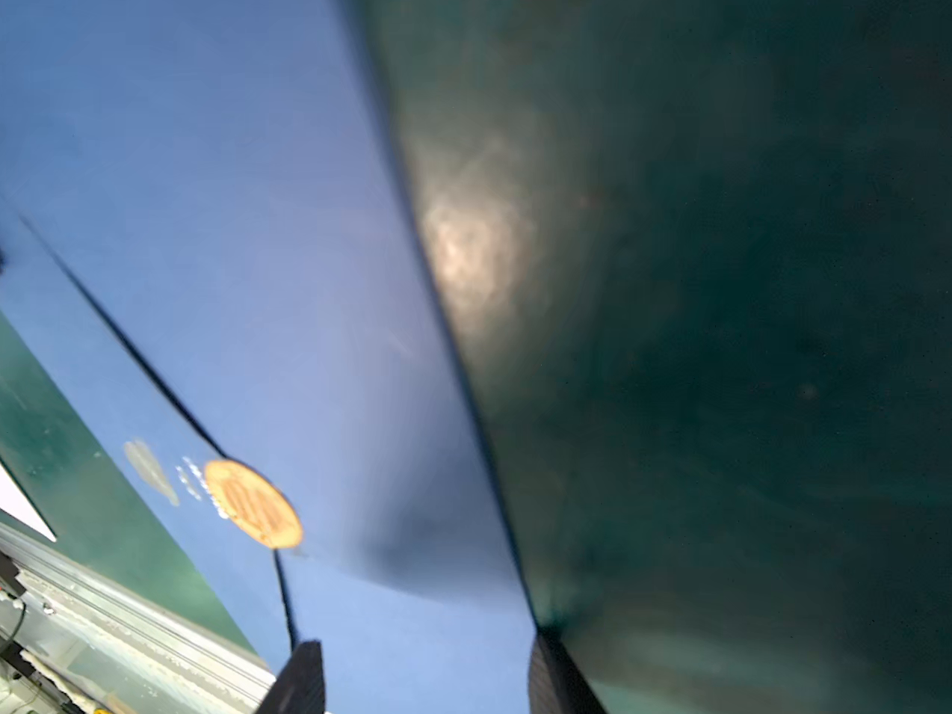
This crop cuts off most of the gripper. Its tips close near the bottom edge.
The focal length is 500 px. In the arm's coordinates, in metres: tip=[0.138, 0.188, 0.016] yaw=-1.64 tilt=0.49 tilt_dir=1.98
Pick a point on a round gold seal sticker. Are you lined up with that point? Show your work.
Round gold seal sticker: at (255, 506)
Where the gripper would land: (445, 608)
Gap right in the image ~ -0.048 m
Gap up in the image ~ 0.005 m
Image right, in the arm's axes = (cos(yaw), sin(yaw)) = (cos(-1.64), sin(-1.64)) = (-0.069, -0.998)
Image up, in the arm's axes = (-sin(yaw), cos(yaw)) = (0.998, -0.069)
Move = gap right * image right + gap up * image up = -0.048 * (-0.069, -0.998) + 0.005 * (0.998, -0.069) = (0.008, 0.048) m
Goal = tip + move = (0.138, 0.188) + (0.008, 0.048) = (0.146, 0.236) m
Distance to move = sqrt(0.008**2 + 0.048**2) = 0.049 m
Lined up (within 0.02 m)? 0.049 >= 0.02, so no
